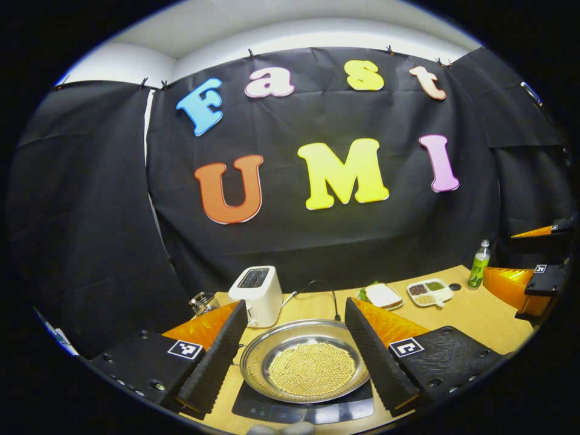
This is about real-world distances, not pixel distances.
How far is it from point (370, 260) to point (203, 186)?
792 millimetres

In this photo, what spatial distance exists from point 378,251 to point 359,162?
0.422 m

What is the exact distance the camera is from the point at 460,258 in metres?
0.634

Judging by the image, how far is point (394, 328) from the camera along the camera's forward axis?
8.4cm

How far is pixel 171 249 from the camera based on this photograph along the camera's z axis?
2.605ft

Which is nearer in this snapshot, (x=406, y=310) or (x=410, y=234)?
(x=406, y=310)

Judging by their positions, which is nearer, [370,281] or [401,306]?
[401,306]

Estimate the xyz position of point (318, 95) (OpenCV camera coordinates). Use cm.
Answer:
(11.4, -60.3, 67.5)

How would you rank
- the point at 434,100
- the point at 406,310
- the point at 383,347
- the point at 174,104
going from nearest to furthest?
1. the point at 383,347
2. the point at 406,310
3. the point at 434,100
4. the point at 174,104

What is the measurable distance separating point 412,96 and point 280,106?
2.109 feet

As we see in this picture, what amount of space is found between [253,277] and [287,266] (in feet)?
0.723

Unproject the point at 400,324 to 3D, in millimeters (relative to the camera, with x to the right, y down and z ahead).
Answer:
(68, 75, 88)

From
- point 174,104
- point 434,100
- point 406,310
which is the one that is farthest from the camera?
point 174,104

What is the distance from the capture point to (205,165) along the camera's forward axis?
2.465ft

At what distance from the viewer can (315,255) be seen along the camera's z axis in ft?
2.513

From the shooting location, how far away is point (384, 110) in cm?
65.9

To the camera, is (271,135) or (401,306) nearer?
(401,306)

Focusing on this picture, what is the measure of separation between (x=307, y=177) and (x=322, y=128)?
243 millimetres

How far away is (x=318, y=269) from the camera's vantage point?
30.39 inches

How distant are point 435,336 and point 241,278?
598mm

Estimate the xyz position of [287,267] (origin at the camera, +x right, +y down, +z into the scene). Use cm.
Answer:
(-1.3, 23.9, 78.1)

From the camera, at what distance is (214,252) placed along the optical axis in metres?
0.793

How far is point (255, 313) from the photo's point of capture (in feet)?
1.580
